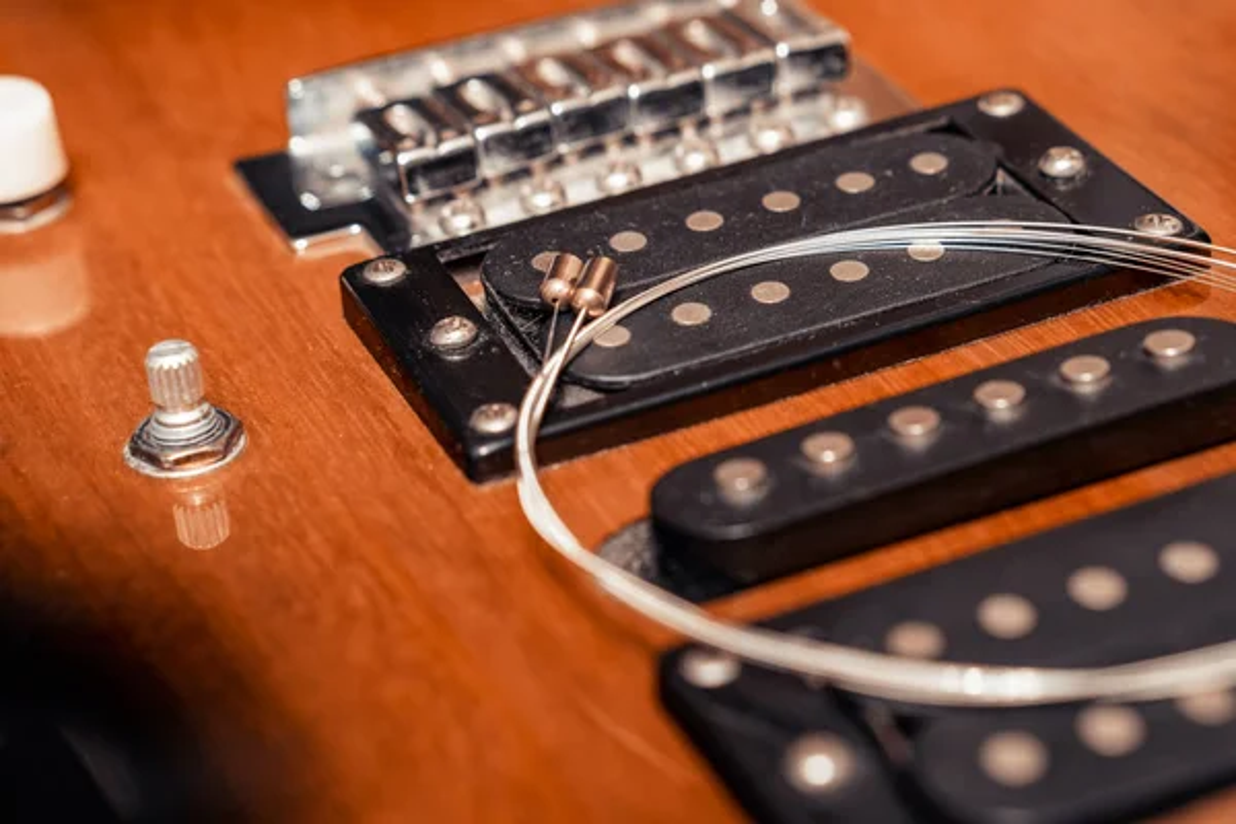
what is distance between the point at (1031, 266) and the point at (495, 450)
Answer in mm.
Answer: The distance of the point at (1031, 266) from the point at (495, 450) is about 65 millimeters.
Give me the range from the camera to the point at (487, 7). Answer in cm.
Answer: The point at (487, 7) is at a depth of 39.7 centimeters.
